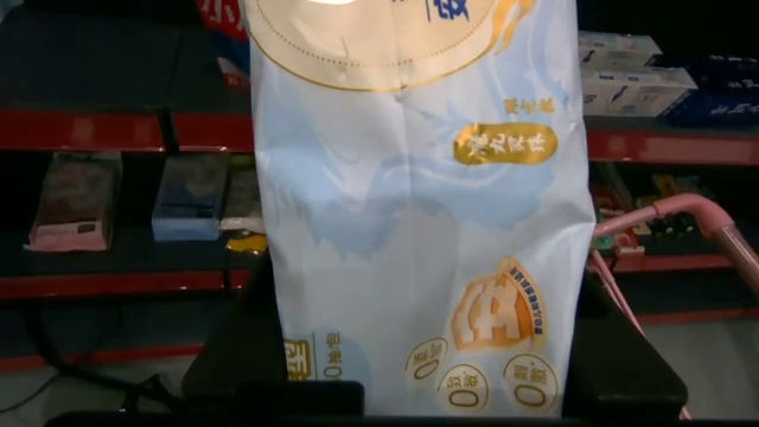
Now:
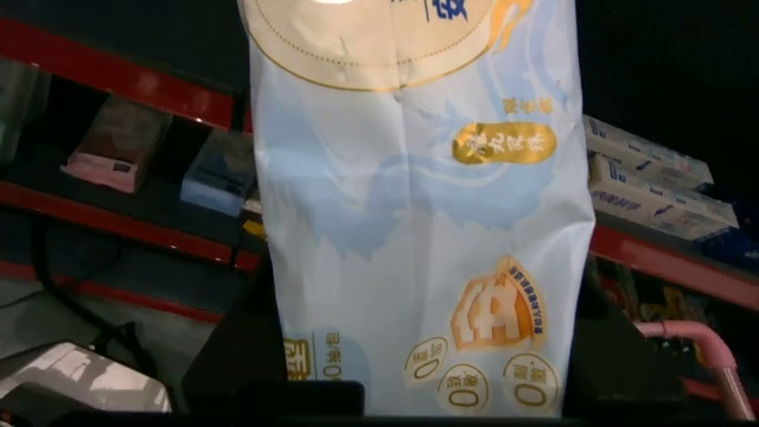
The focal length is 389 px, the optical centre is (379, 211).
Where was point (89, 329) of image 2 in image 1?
[116, 395]
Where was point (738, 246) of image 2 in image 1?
[701, 106]
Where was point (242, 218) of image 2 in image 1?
[223, 239]
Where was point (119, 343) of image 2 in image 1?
[148, 399]
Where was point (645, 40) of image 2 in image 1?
out of view
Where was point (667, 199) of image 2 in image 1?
[619, 81]
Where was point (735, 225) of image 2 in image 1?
[694, 87]
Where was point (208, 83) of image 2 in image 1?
[124, 108]
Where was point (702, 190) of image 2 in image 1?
[653, 63]
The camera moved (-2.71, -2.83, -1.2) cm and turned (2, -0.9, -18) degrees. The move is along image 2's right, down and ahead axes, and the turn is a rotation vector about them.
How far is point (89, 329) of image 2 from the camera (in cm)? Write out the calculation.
In image 1: (116, 395)
Lens distortion: small
With the camera's turn undone = (116, 395) rotated by (-2, 0.9, 18) degrees = (75, 319)
Parallax in x = 75 - 89 = -14 px
Pixels from centre = 75 - 379 = -304 px
Depth = (focal length · move right - pixels from centre · move ahead) / parallax = (389 · (-2.71) - (-304) · (-1.2)) / (-14) = (-1054.19 - 364.8) / (-14) = -1418.99 / (-14) = 101.4 cm
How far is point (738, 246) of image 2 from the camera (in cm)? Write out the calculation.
In image 1: (701, 106)
Lens distortion: small
With the camera's turn undone = (701, 106) rotated by (-2, 0.9, 18) degrees = (725, 225)
Parallax in y = 225 - 246 = -21 px
Pixels from centre = 225 - 211 = 14 px
Depth = (focal length · move down - pixels from centre · move ahead) / parallax = (389 · (-2.83) - 14 · (-1.2)) / (-21) = (-1100.87 - (-16.8)) / (-21) = -1084.07 / (-21) = 51.6 cm
